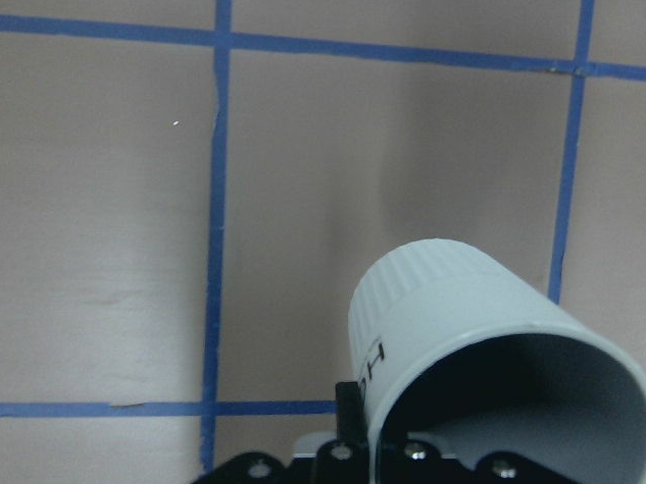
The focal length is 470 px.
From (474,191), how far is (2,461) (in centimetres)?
35.9

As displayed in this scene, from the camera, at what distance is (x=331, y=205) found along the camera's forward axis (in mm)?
313

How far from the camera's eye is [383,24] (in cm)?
30.4

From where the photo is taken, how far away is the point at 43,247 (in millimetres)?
296

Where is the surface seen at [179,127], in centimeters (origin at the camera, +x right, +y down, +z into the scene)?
(-9.0, -7.2, 29.8)

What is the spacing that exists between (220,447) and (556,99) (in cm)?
33.1

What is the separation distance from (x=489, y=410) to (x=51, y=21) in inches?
12.54

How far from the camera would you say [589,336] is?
133 mm

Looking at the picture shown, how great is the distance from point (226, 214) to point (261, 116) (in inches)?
2.63

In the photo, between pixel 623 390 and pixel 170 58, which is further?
pixel 170 58

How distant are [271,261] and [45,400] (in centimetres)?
17.2

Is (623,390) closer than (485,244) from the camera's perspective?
Yes

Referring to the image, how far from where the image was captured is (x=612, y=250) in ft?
1.11

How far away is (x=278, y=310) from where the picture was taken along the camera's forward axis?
31.6 cm

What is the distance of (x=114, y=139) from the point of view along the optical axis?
11.59 inches

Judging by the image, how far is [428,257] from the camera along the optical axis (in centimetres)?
17.2

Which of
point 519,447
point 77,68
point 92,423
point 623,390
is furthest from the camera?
point 92,423

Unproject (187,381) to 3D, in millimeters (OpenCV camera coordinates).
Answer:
(-90, 93, 315)

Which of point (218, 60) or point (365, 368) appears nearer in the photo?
point (365, 368)

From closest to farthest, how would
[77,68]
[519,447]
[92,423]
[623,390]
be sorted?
1. [623,390]
2. [519,447]
3. [77,68]
4. [92,423]

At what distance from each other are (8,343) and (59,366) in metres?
0.03

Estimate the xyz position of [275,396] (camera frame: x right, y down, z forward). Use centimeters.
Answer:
(-3.3, 10.6, 32.2)

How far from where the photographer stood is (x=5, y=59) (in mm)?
283
